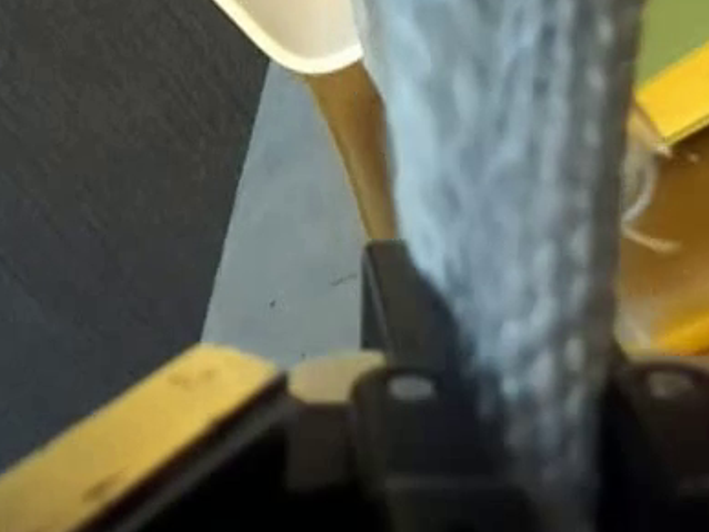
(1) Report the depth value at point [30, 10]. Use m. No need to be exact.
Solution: ~1.46 m
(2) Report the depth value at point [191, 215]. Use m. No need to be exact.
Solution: ~1.59 m
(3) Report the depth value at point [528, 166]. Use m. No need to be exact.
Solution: ~0.14 m
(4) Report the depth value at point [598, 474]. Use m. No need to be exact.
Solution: ~0.14 m
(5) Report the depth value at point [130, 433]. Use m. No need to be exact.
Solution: ~0.12 m
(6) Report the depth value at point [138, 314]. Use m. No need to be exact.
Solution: ~1.69 m
